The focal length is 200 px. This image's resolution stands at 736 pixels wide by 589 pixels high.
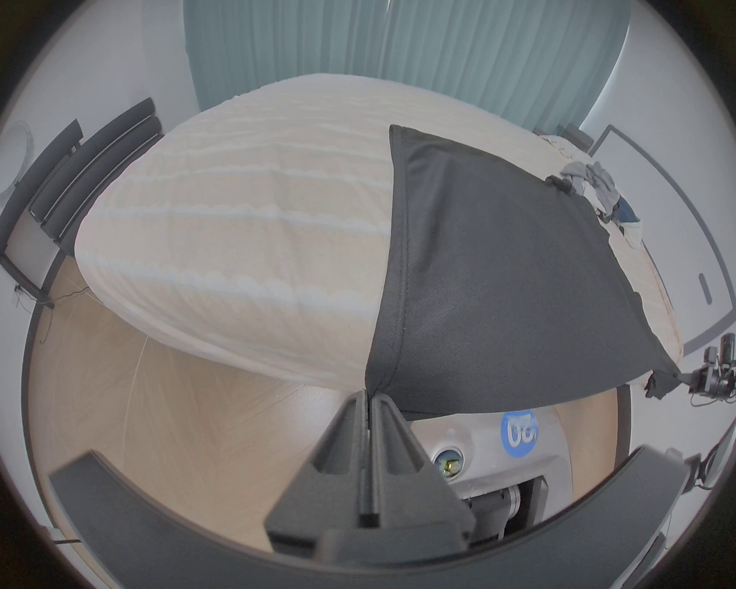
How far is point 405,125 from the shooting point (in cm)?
33.5

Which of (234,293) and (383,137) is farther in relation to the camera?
(383,137)

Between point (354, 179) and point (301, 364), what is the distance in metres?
0.22

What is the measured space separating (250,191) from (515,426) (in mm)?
508

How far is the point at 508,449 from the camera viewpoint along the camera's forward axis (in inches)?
9.02

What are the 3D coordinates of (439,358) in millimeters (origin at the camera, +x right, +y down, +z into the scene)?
(54, 48, 140)

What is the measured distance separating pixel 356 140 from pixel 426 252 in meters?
0.24

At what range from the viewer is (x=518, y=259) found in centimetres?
17.9

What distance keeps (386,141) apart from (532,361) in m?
0.36

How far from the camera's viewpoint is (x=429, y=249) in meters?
0.17

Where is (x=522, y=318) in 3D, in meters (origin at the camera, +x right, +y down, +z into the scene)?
(0.145, 0.022, 0.156)

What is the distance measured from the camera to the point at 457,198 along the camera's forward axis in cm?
20.8

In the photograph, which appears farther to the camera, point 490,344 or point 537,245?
point 537,245

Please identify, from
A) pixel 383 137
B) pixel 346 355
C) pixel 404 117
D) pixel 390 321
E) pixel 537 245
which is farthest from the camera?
pixel 404 117

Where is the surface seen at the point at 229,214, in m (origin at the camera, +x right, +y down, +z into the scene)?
(-0.136, -0.079, 0.165)

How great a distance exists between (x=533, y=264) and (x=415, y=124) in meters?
0.39

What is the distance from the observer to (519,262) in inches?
7.02

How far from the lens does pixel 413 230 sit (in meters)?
0.18

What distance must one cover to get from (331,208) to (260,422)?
53.6cm

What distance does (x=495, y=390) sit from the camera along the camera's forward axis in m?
0.14

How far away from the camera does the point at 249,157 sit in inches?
8.47

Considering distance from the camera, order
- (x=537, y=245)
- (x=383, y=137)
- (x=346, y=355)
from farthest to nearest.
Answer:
(x=383, y=137) > (x=537, y=245) > (x=346, y=355)

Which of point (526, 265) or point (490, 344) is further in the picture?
point (526, 265)
